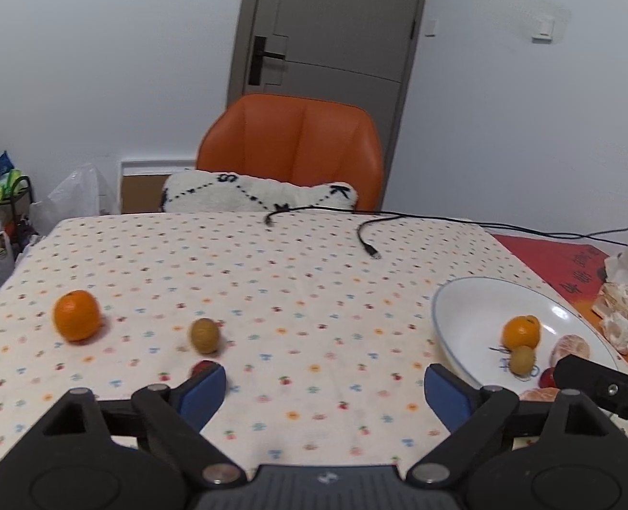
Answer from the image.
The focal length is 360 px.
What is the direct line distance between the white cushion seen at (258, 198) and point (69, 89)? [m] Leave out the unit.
1.245
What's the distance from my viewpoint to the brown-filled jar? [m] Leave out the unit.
no brown-filled jar in view
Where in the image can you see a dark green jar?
can't see any dark green jar
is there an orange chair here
yes
